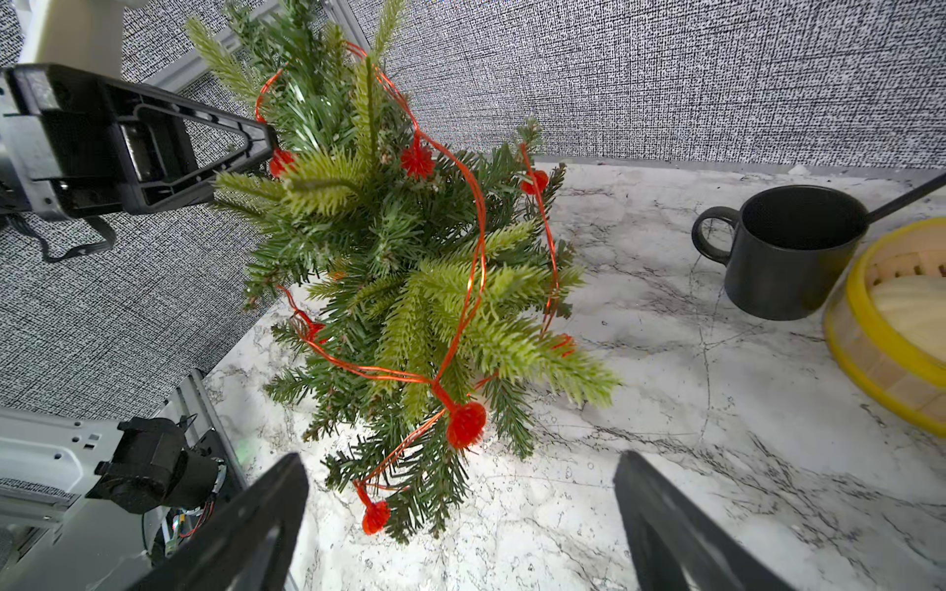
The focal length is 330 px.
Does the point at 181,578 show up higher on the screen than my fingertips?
no
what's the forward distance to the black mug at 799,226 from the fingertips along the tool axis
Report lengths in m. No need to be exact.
0.25 m
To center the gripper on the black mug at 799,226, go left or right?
right
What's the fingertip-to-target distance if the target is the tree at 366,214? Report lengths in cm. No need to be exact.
14 cm
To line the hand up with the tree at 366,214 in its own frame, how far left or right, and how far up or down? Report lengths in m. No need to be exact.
left: 0.05 m / up: 0.04 m
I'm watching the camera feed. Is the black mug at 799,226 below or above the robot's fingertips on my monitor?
above
